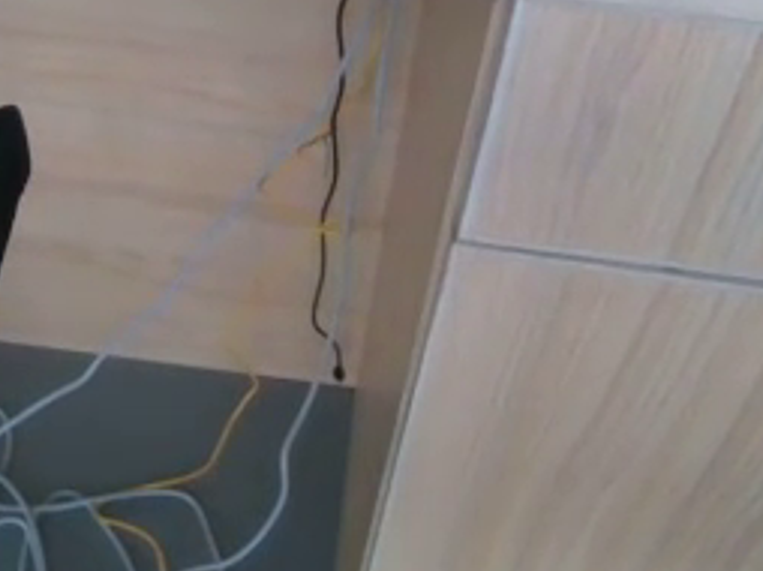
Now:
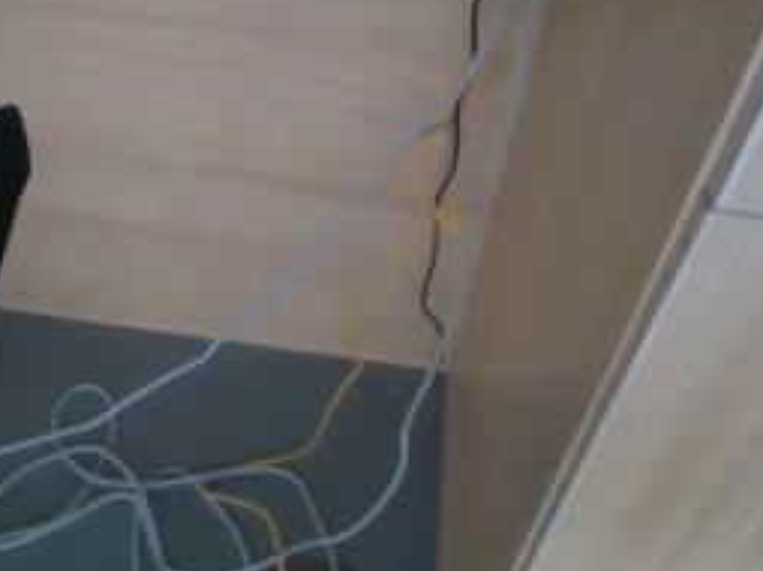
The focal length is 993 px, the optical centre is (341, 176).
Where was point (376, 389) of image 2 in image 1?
[272, 406]
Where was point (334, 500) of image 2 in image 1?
[228, 522]
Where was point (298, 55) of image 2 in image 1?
[170, 69]
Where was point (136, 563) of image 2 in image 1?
out of view
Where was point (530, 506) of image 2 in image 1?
[364, 539]
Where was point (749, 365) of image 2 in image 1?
[532, 400]
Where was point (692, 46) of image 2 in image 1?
[454, 65]
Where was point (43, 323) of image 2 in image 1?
out of view
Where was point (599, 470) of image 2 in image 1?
[405, 507]
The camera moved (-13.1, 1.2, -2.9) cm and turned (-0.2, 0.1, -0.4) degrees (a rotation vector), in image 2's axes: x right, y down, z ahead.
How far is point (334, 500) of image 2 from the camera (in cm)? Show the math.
In image 1: (228, 522)
Lens distortion: small
With the camera's turn undone = (228, 522) rotated by (0.2, -0.1, 0.4) degrees = (224, 517)
Shift in x = 224 - 334 = -110 px
Pixels from centre = 224 - 341 = -117 px
Depth = (focal length * move right - pixels from centre * move ahead) / shift = (993 * (-13.1) - (-117) * (-2.9)) / (-110) = (-13008.3 - 339.3) / (-110) = -13347.6 / (-110) = 121.3 cm
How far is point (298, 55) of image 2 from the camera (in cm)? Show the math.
In image 1: (170, 69)
Lens distortion: small
With the camera's turn undone = (170, 69) rotated by (0.2, -0.1, 0.4) degrees = (169, 64)
Shift in x = 169 - 298 = -129 px
Pixels from centre = 169 - 341 = -172 px
Depth = (focal length * move right - pixels from centre * move ahead) / shift = (993 * (-13.1) - (-172) * (-2.9)) / (-129) = (-13008.3 - 498.8) / (-129) = -13507.1 / (-129) = 104.7 cm
